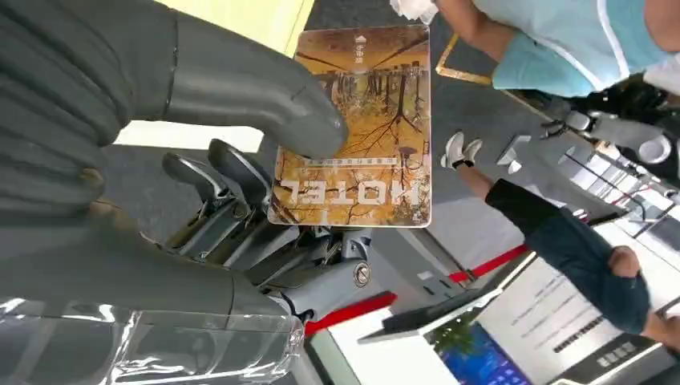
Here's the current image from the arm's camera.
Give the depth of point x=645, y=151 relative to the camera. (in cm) Its depth is about 143.6 centimetres.
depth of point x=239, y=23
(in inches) Looks like 17.6 inches.
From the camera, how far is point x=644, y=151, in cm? I'd say 143.7 centimetres.
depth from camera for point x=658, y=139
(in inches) That's 55.7 inches.
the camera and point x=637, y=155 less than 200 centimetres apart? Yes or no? yes
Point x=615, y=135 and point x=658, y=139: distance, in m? About 0.142 metres apart.
